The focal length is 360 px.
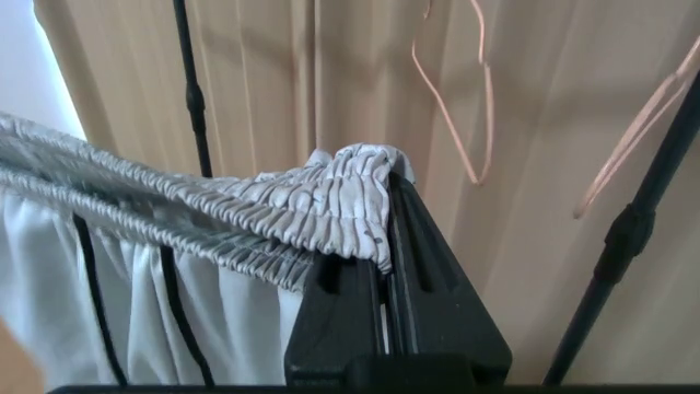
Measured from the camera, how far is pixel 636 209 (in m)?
0.346

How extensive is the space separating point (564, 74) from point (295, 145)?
602 millimetres

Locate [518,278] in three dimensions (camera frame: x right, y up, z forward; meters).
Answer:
(0.402, -0.187, 0.834)

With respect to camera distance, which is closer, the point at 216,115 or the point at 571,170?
the point at 571,170

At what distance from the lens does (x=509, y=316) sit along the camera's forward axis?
91.0 cm

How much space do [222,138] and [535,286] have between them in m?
0.908

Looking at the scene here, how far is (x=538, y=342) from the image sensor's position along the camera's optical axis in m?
0.912

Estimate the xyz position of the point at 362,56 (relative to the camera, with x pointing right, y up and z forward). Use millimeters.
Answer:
(29, 289, 718)

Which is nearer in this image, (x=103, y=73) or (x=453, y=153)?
(x=453, y=153)

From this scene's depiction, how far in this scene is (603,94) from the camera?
0.574 m

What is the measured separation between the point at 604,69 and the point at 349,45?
0.444 meters

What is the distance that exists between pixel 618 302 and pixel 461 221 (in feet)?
1.203

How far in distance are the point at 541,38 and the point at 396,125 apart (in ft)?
0.998

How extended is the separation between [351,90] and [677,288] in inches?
29.95

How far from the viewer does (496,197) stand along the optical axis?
0.751 meters

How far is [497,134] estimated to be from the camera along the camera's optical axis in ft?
2.244

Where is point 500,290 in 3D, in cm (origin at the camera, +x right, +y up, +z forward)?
(37.5, -22.6, 87.5)

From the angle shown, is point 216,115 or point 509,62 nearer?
point 509,62

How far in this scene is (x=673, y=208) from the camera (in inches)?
24.29

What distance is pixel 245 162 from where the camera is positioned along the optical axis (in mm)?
1041

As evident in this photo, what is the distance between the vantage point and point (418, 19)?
2.076ft
